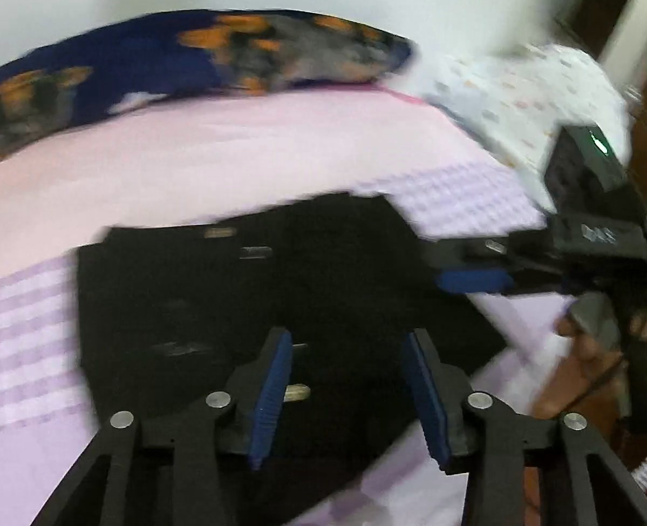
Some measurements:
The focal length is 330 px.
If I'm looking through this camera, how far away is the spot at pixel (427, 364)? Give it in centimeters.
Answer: I'd say 9.5 centimeters.
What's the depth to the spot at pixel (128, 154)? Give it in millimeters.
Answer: It's roughly 321 millimeters from the lens.
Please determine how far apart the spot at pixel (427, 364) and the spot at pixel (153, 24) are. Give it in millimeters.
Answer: roughly 488 millimeters
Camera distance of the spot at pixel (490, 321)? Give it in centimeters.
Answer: It's roughly 27.8 centimeters from the lens.
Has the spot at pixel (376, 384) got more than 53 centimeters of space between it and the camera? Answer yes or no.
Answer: no
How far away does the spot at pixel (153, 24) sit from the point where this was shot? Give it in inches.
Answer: Estimated at 12.4 inches.
